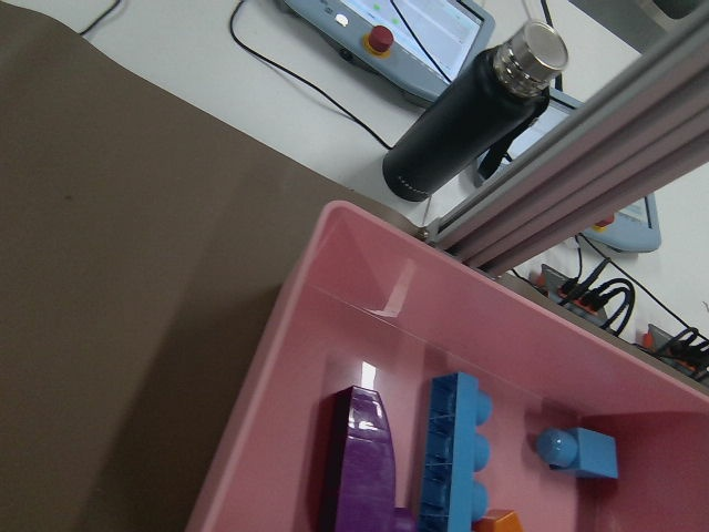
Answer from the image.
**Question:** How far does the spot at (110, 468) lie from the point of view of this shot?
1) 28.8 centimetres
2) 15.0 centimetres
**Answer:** 1

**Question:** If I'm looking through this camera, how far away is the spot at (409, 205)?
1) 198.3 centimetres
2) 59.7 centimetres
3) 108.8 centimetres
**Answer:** 2

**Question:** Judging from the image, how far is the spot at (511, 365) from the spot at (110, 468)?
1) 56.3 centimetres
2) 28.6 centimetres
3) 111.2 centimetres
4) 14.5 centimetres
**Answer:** 2

